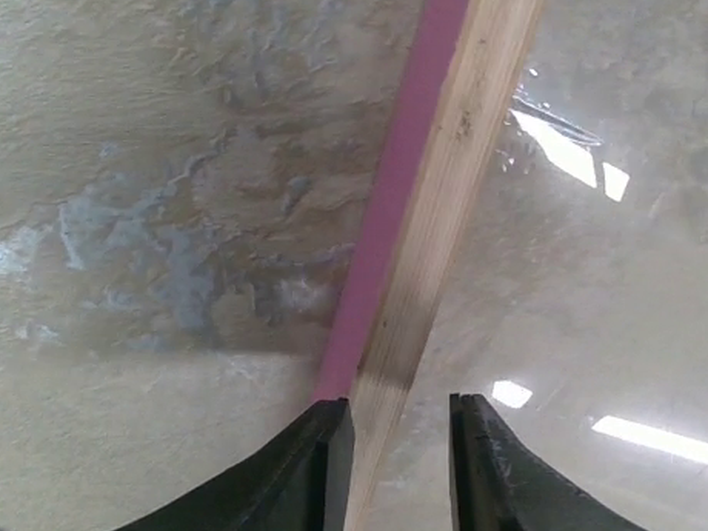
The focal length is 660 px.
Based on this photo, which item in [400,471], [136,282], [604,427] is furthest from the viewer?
[604,427]

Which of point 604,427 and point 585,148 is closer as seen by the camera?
point 585,148

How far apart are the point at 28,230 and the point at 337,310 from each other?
6.6 cm

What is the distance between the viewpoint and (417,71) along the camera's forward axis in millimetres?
141

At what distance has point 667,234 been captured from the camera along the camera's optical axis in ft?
0.602

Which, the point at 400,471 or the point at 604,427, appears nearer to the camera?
the point at 400,471

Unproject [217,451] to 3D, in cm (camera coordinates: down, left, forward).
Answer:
(4.6, 3.3, 16.8)

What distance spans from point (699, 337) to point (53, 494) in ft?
0.633

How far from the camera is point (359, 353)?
16.0cm

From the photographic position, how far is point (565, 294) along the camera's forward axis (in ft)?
0.594

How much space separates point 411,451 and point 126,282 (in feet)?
0.303

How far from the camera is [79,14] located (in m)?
0.122

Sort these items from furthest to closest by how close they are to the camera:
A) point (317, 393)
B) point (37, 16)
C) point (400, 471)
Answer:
point (400, 471) → point (317, 393) → point (37, 16)

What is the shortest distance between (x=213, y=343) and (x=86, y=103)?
57 mm

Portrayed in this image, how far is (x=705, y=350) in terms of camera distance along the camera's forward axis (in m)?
0.211

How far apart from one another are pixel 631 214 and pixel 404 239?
71 mm

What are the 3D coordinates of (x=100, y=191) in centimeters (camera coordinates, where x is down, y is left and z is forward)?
(-1.4, 4.8, 13.5)

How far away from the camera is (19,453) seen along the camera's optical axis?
0.152 m

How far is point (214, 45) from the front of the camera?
0.130 metres

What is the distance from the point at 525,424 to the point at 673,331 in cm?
5.7

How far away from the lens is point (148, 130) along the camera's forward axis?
0.133m

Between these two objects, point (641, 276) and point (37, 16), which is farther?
point (641, 276)

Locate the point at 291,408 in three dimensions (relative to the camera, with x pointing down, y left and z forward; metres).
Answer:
(0.036, 0.015, 0.169)
